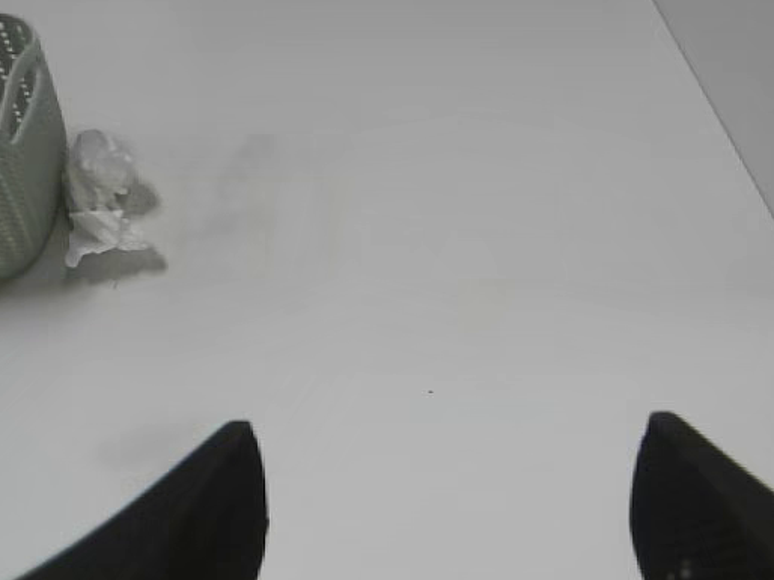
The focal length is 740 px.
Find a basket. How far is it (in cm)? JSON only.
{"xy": [3, 170], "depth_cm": 36.7}
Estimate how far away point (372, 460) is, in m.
0.36
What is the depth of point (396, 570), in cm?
32.8
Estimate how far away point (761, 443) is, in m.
0.38
